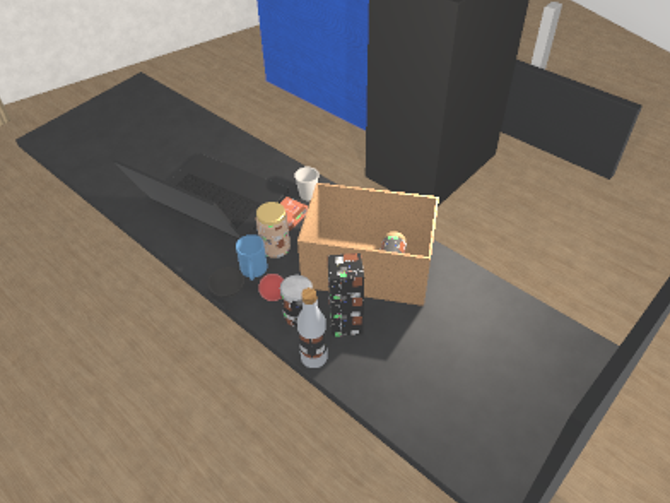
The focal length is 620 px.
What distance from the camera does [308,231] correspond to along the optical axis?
1.501 meters

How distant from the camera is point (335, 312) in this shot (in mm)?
1371

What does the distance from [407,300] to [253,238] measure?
0.409 metres

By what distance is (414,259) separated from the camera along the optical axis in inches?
54.35

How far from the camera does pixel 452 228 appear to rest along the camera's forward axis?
9.038ft

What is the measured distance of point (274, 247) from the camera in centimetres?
156.9

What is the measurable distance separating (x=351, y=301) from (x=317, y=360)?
0.492 feet

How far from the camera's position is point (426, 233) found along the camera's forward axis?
1593 millimetres

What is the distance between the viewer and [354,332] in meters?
1.437

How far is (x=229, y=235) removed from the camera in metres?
1.661

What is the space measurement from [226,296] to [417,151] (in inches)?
55.17

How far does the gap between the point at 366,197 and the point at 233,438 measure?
41.49 inches

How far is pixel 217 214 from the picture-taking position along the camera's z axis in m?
1.517

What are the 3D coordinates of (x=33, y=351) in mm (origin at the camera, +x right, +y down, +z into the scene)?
(-1177, 391, 2359)

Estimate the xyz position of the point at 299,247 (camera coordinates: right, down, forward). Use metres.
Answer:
(-0.081, -0.010, 1.428)

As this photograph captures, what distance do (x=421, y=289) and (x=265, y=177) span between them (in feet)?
2.051

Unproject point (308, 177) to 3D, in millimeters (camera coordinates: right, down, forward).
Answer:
(-75, -210, 1746)
